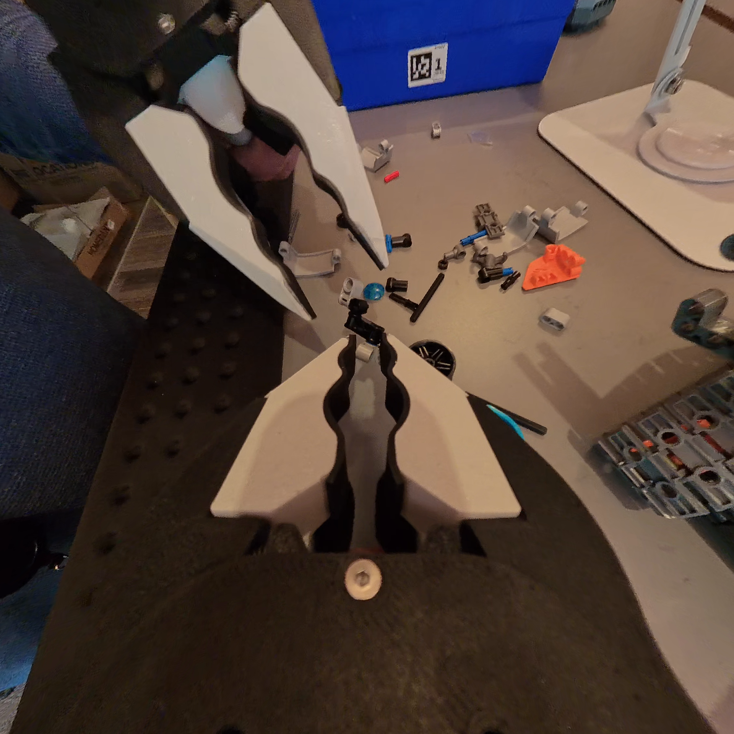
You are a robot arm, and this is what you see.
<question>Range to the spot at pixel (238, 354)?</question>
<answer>19.2 centimeters.</answer>
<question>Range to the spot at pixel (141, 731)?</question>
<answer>3.6 centimeters.</answer>
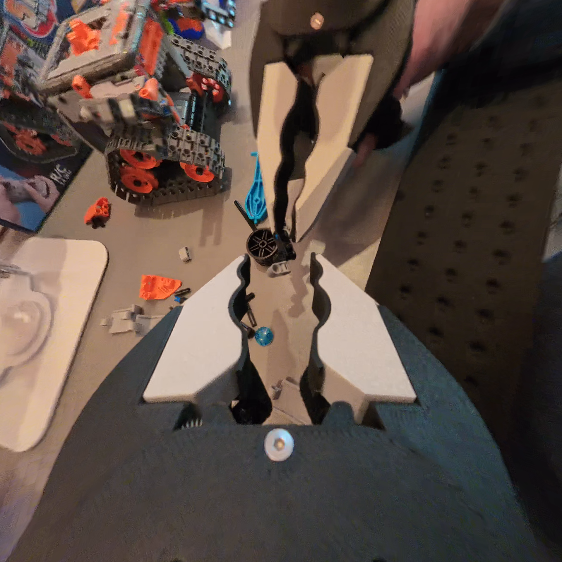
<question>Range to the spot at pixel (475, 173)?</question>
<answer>17.6 centimeters.</answer>
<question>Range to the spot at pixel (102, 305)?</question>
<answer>26.2 centimeters.</answer>
